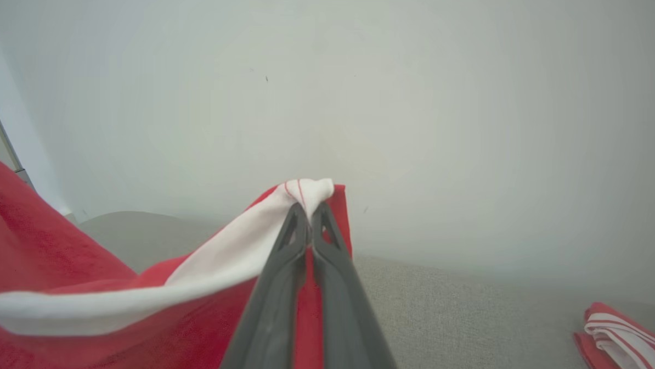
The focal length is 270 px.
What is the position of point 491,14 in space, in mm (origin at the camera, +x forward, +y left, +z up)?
(352, -209, 217)

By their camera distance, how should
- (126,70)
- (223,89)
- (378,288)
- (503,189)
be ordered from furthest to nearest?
(126,70)
(223,89)
(503,189)
(378,288)

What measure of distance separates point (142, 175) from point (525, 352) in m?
0.855

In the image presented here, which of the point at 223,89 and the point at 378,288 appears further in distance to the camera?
the point at 223,89

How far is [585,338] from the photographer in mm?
236

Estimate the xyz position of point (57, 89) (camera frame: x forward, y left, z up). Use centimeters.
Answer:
(73.9, 78.0, 27.6)

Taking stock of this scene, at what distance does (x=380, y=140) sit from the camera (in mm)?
454

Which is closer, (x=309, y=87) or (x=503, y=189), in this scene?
(x=503, y=189)

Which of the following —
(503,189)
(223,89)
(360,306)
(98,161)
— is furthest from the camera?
(98,161)

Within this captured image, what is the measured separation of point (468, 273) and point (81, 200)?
3.954ft

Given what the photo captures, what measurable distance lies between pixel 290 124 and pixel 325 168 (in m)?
0.102

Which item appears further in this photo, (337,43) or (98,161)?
(98,161)

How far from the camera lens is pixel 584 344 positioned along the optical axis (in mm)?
233

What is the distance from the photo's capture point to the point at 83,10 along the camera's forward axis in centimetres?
60.0

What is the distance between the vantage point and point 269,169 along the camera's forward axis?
0.554 meters

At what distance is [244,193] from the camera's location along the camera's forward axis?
600 millimetres

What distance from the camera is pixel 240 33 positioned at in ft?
1.582

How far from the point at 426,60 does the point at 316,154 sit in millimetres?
229

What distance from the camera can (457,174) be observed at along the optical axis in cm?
43.0

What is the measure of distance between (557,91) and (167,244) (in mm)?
603

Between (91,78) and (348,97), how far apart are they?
0.682 m

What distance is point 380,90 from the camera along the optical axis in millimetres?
430

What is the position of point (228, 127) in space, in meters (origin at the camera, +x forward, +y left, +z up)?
(0.555, 0.204, 0.117)
